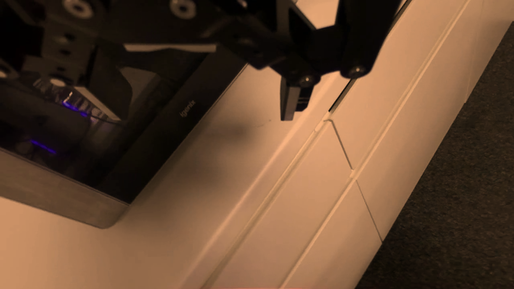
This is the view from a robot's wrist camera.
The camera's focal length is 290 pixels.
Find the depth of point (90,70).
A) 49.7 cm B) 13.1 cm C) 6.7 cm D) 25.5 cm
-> B) 13.1 cm
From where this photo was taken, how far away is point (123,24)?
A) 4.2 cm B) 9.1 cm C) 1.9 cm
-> B) 9.1 cm
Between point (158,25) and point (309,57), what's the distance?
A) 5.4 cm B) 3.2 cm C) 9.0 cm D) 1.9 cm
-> A) 5.4 cm
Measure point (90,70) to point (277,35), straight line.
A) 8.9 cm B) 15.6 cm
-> A) 8.9 cm
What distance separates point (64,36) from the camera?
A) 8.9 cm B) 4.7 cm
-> A) 8.9 cm
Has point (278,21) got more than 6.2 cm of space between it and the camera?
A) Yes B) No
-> A) Yes
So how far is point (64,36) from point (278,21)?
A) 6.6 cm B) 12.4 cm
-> A) 6.6 cm
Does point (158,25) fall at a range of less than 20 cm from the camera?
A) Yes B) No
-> A) Yes
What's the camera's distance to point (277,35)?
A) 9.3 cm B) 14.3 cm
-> A) 9.3 cm
